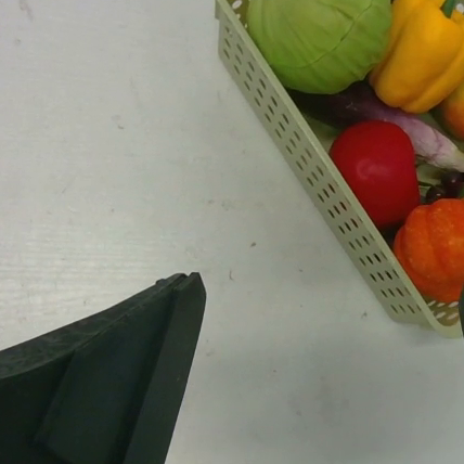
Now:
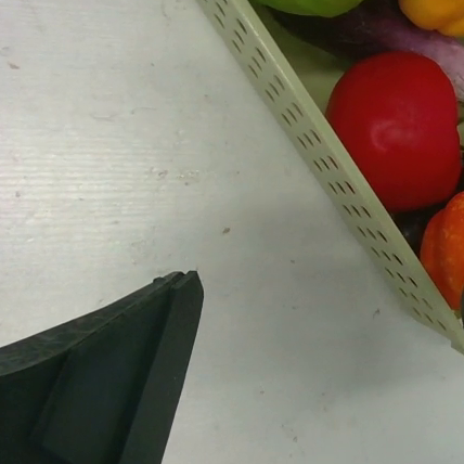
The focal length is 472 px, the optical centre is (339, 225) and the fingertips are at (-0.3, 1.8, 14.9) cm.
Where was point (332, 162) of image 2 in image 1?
[331, 189]
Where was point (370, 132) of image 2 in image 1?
[356, 167]
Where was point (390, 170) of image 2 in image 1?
[371, 193]
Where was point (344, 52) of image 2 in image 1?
[339, 123]
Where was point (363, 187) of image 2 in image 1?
[354, 201]
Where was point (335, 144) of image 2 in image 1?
[335, 172]
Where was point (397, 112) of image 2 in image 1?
[374, 155]
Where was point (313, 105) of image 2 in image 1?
[321, 148]
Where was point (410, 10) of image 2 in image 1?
[381, 94]
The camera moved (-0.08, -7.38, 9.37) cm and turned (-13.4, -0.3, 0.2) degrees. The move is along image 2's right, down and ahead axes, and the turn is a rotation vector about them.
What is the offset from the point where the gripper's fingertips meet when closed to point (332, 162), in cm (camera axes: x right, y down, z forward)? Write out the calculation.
In image 1: (331, 189)
Lens distortion: small
With the camera's turn undone = (331, 189) rotated by (13.4, 0.3, -0.2) degrees = (333, 74)
Parallax in y = 74 - 162 = -88 px
Pixels from centre = 74 - 225 = -151 px
Depth = (focal length · move down - pixels from centre · move ahead) / parallax = (472 · (-7.38) - (-151) · 9.37) / (-88) = (-3483.36 - (-1414.87)) / (-88) = -2068.49 / (-88) = 23.5 cm
Right of the camera = (x - centre x) · depth / focal length = (332 - 339) · 23.5 / 472 = -0.3 cm
Down from the camera = (y - centre y) · depth / focal length = (162 - 225) · 23.5 / 472 = -3.1 cm
Offset = (right, down, depth) - fingertips = (-0.3, -3.1, 23.5) - (-0.3, 1.8, 14.9) = (0.0, -4.9, 8.6) cm
If I closed now, would that point be between the fingertips? no
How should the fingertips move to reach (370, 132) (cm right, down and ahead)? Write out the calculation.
In image 1: (356, 167)
Lens distortion: small
With the camera's turn undone = (356, 167) rotated by (13.4, 0.3, -0.2) degrees = (359, 49)
Parallax in y = 49 - 132 = -83 px
Pixels from centre = 49 - 225 = -176 px
Depth = (focal length · move down - pixels from centre · move ahead) / parallax = (472 · (-7.38) - (-176) · 9.37) / (-83) = (-3483.36 - (-1649.12)) / (-83) = -1834.24 / (-83) = 22.1 cm
Right of the camera = (x - centre x) · depth / focal length = (370 - 339) · 22.1 / 472 = 1.5 cm
Down from the camera = (y - centre y) · depth / focal length = (132 - 225) · 22.1 / 472 = -4.4 cm
Offset = (right, down, depth) - fingertips = (1.5, -4.4, 22.1) - (-0.3, 1.8, 14.9) = (1.8, -6.2, 7.2) cm
If I closed now, would that point be between the fingertips? no
